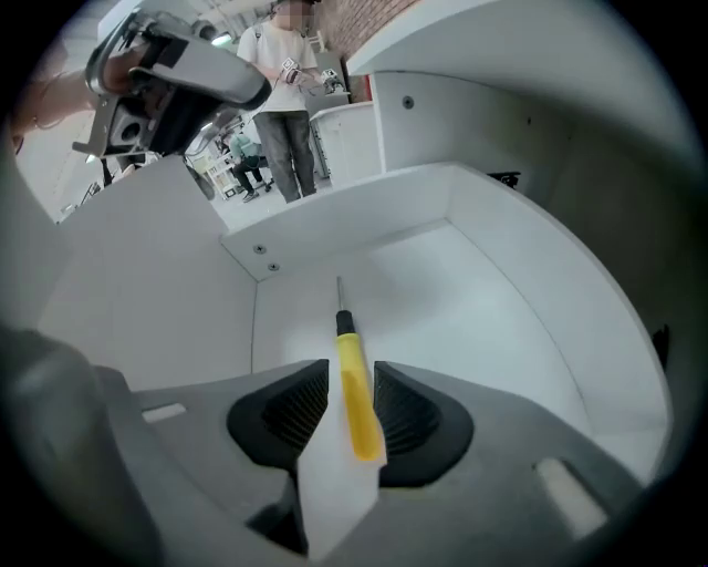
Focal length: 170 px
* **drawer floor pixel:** (465, 299)
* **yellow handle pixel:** (355, 388)
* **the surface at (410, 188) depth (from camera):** 18 cm
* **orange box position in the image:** Not visible
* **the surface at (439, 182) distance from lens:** 18 cm
